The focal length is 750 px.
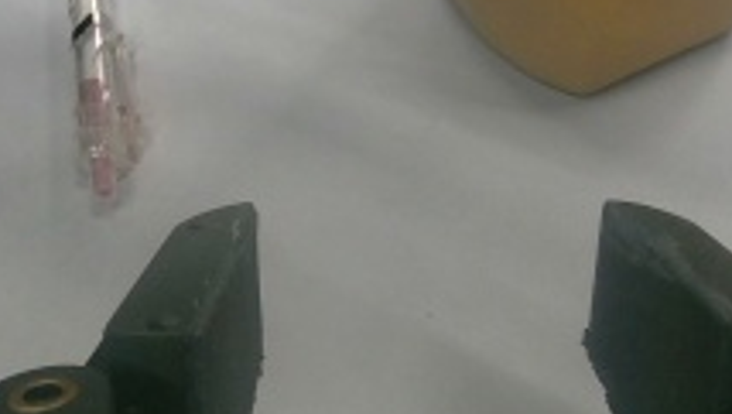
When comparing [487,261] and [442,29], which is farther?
[442,29]

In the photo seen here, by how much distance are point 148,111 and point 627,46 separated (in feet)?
0.39

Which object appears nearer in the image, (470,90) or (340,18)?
(470,90)

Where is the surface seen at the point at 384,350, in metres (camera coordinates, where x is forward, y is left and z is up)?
(0.141, -0.004, -0.028)

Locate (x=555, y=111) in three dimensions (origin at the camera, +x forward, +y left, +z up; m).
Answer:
(0.170, -0.043, 0.021)

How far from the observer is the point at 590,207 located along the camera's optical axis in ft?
0.50

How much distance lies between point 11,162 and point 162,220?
52 millimetres

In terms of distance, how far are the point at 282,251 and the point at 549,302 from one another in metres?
0.06

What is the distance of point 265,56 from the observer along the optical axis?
0.20 m

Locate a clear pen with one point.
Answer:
(97,53)

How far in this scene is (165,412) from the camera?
72 mm

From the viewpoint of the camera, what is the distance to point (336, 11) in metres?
0.21

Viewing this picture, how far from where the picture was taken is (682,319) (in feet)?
0.26

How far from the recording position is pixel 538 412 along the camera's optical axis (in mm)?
128

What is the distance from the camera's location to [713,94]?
0.17 meters

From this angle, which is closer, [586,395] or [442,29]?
[586,395]

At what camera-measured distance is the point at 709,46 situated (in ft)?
0.57

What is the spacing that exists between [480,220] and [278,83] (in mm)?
68
